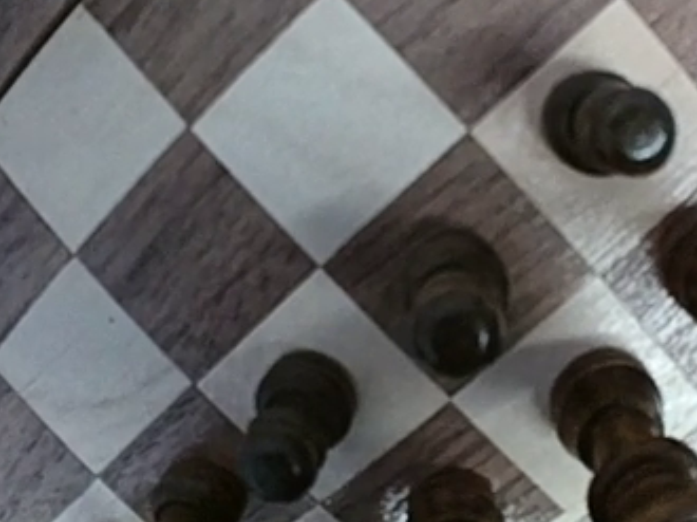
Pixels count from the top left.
Query: depth of the point at <93, 28>
Measure in centimetres. Return JSON.
Result: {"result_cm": 10.6}
Query: Work out how far the point at <248, 79> is from the camera's viewpoint. Measure in centimetres. Return JSON.
Result: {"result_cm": 10.5}
Query: Quick one: depth of the point at <683, 434>? Measure in centimetres. Return JSON.
Result: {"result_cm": 10.8}
Query: From the camera, how far is the point at <550, 377>? Measure in centimetres. Return JSON.
Result: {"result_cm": 10.9}
